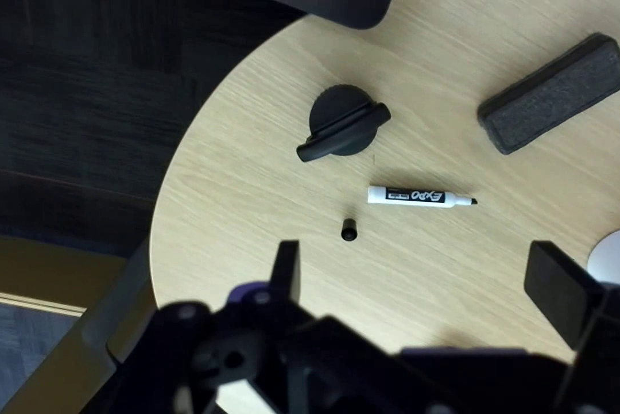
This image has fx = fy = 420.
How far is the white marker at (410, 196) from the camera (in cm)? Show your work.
Real span ≈ 12.0 cm
Endpoints: (367, 194), (476, 200)
Span in pixels = sqrt((476 - 367)^2 + (200 - 194)^2) = 109 px
Distance = focal length * real span / span in pixels = 420 * 12.0 / 109 = 46.2 cm
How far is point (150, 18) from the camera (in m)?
1.10
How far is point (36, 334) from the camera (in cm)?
159.7
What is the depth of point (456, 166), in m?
0.45
